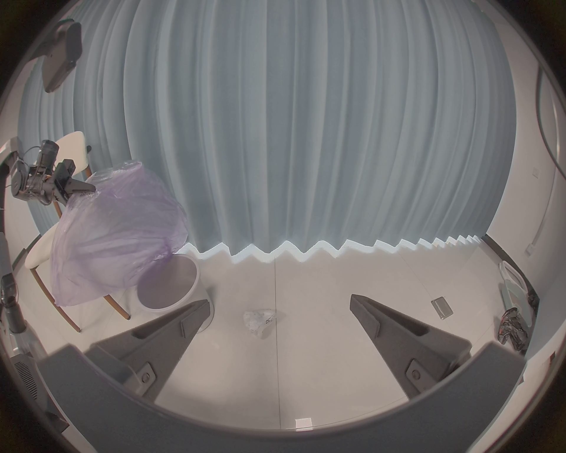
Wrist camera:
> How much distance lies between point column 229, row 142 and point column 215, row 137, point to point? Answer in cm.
about 7 cm
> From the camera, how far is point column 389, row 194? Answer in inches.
about 25 in
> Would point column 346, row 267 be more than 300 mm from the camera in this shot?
yes
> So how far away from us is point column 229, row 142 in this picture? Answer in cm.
about 53 cm
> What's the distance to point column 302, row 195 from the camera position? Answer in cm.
about 64 cm
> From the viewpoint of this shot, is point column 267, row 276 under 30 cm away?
no
